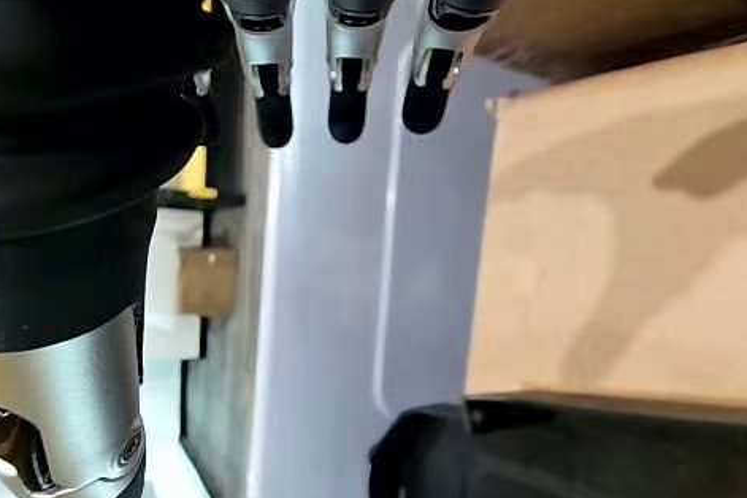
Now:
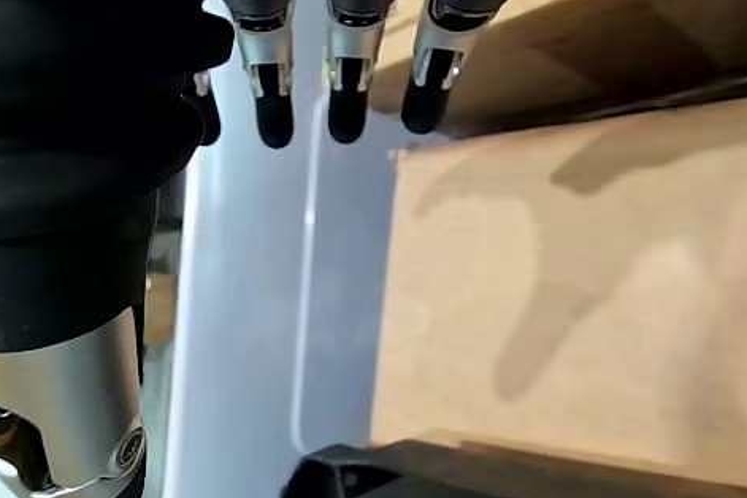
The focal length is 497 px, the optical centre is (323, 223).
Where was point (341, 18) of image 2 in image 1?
on the gripper
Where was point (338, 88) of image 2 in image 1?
on the gripper
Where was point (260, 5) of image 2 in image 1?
on the gripper
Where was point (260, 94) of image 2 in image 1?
on the gripper
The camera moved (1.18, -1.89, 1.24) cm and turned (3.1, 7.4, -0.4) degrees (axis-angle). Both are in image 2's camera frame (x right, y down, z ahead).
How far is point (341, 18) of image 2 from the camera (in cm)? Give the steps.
Same point in image 1: it moves with the camera, so can't triangulate
Estimated depth ≈ 13.6 cm
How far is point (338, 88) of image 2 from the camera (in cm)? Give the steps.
Same point in image 1: it moves with the camera, so can't triangulate
Estimated depth ≈ 16.2 cm
